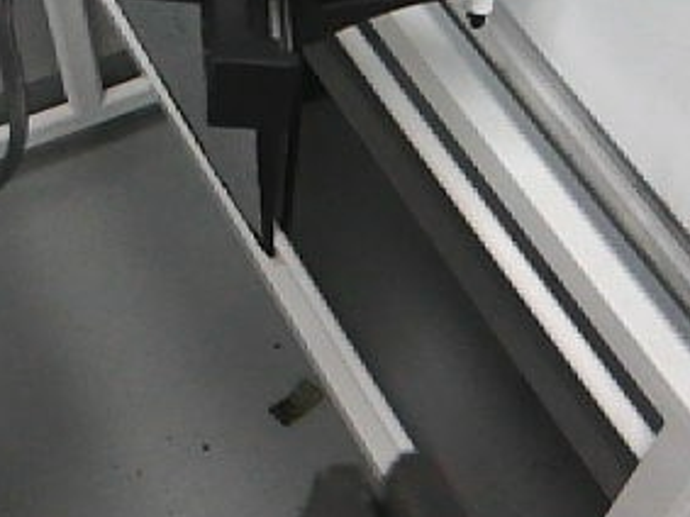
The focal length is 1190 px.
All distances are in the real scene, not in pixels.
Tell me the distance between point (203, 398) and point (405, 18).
about 85 cm

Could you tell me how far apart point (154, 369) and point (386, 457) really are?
about 57 cm

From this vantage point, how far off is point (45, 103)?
about 138 cm

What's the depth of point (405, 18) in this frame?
about 45 cm

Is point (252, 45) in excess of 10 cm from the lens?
yes

